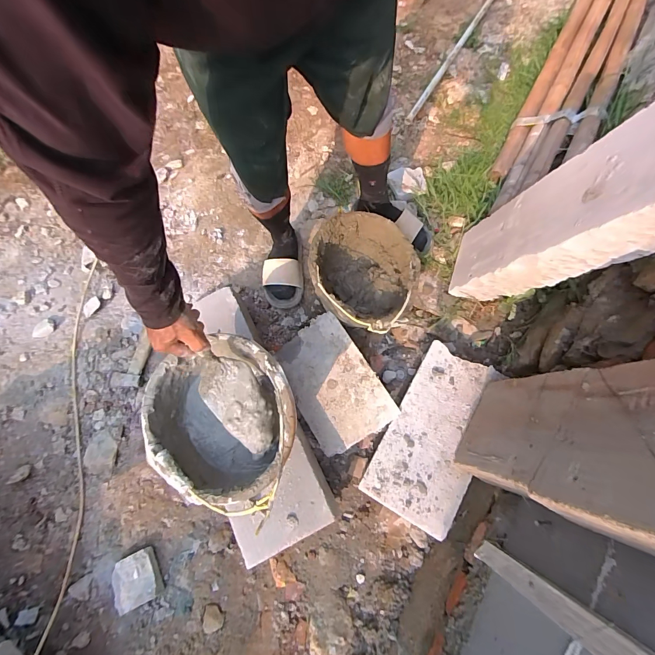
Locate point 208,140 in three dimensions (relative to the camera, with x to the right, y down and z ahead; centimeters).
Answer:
(-41.4, -65.0, 119.6)

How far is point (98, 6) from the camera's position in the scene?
0.201 metres

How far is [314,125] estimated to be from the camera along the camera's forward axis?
1.228 metres

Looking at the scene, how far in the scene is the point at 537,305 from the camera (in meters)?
0.864

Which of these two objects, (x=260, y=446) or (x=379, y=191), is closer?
(x=260, y=446)

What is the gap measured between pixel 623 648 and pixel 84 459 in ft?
3.289

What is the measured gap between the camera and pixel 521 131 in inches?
42.79

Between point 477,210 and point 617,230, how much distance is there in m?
0.499

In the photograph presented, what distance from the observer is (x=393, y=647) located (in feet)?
2.261

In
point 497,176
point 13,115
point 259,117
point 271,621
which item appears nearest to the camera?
point 13,115

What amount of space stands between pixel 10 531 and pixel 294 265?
934 millimetres

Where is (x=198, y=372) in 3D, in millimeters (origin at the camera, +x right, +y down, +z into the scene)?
(-261, 92, 698)

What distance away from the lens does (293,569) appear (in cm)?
78.1

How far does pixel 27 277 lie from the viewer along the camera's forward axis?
1008mm

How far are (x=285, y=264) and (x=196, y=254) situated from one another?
0.297 m

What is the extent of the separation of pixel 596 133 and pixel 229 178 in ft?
3.650

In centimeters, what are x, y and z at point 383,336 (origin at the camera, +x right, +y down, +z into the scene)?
(15.3, 2.5, 93.4)

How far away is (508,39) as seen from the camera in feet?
4.653

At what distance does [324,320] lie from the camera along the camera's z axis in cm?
85.9

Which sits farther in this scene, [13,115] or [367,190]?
[367,190]

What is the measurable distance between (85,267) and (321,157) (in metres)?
0.819

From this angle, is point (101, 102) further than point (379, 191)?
No

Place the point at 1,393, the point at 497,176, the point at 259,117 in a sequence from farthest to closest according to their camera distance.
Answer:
the point at 497,176 > the point at 1,393 > the point at 259,117
